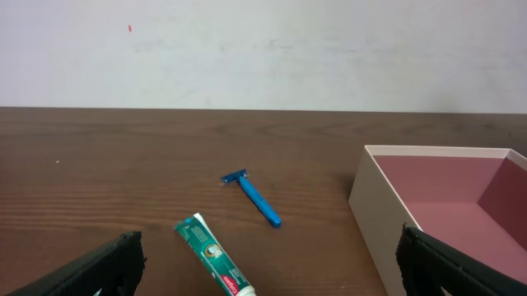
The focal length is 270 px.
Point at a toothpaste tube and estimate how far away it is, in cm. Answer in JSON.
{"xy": [193, 229], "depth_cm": 29.8}
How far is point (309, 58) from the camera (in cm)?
56.8
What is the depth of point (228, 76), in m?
0.576
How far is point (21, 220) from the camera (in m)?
0.313
